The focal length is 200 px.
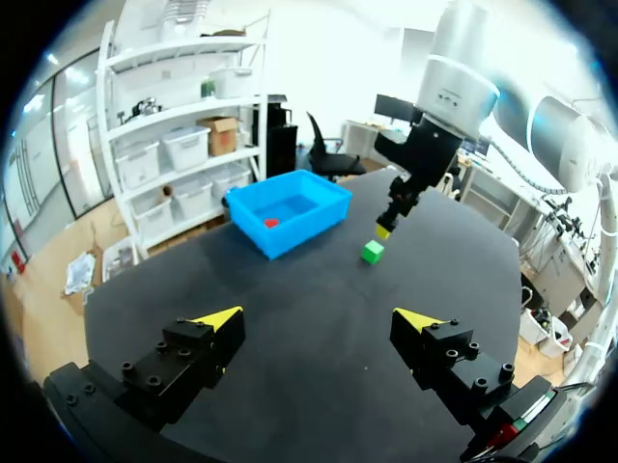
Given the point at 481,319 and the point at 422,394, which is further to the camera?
the point at 481,319

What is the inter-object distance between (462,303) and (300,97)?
94.21 inches

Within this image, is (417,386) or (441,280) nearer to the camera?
(417,386)

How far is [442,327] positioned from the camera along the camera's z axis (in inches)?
2.79

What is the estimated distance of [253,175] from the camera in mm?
1728

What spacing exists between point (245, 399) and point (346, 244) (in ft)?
1.11

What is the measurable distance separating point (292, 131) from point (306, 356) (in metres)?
1.81

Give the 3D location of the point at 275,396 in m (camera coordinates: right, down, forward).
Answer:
(-0.051, 0.195, 0.186)

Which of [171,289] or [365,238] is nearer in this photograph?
[171,289]

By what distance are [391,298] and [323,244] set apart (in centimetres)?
17.3

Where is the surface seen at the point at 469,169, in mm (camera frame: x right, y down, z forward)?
(1911, -841, 1936)

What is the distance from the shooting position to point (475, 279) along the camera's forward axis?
37.4 cm

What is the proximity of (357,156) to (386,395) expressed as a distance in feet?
5.55

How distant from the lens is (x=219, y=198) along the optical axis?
142.5 centimetres

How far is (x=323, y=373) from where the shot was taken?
0.718 feet

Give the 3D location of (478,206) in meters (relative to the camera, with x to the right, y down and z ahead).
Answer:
(2.292, -0.417, 2.222)

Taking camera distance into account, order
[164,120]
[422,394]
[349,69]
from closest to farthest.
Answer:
[422,394] → [164,120] → [349,69]

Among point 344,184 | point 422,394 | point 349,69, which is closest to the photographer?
point 422,394

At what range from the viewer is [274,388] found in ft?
0.64

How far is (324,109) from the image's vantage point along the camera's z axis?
2.23 m

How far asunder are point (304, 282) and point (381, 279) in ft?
0.47

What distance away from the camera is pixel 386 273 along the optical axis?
0.37 meters

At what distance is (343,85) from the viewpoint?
7.130 ft
